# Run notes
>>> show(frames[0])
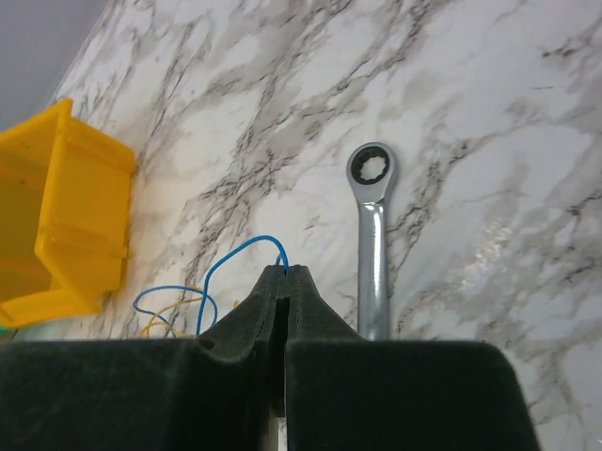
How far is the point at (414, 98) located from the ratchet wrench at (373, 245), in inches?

4.0in

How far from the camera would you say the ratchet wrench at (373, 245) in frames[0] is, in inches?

8.9in

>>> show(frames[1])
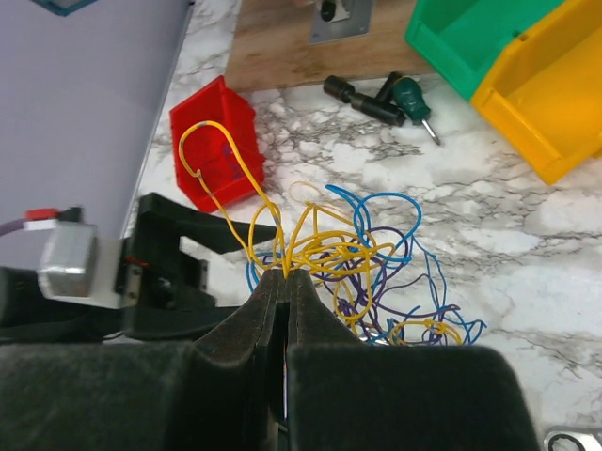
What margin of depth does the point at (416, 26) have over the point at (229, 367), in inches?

14.8in

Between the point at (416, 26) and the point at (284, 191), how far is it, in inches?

10.7in

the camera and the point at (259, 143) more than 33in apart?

nope

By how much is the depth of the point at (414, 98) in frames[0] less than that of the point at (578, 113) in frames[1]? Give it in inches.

5.1in

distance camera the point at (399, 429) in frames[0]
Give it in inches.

1.1in

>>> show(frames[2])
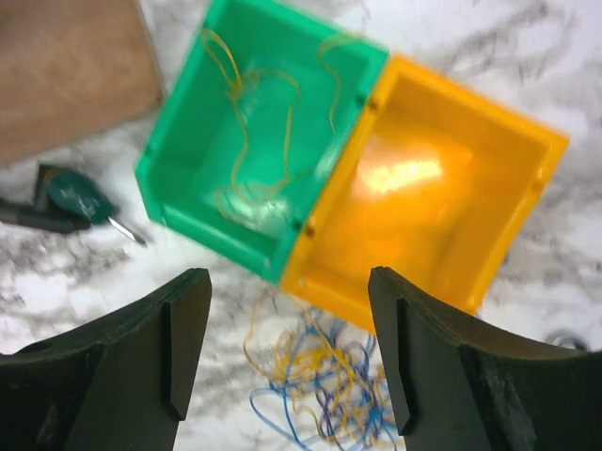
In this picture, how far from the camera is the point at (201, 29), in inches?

9.3in

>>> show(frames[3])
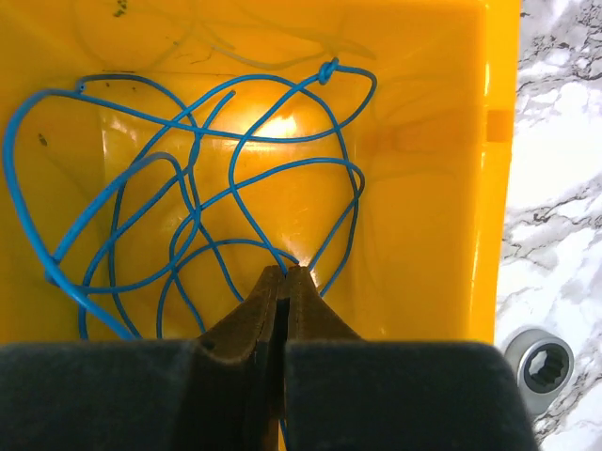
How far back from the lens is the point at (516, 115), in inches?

6.7in

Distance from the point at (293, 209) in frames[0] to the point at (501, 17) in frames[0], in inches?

7.0in

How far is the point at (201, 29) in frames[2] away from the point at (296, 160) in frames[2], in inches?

4.7in

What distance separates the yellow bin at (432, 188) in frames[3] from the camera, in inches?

4.0in

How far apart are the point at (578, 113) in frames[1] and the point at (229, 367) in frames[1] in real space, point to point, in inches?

17.9in

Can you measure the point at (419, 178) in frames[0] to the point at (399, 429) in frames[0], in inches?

8.4in

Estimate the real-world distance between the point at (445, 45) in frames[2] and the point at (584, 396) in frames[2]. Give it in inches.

12.4in

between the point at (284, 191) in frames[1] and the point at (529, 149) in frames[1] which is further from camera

the point at (284, 191) in frames[1]

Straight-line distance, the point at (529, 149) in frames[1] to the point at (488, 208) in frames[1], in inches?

3.0in

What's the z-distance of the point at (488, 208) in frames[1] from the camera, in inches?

15.9in

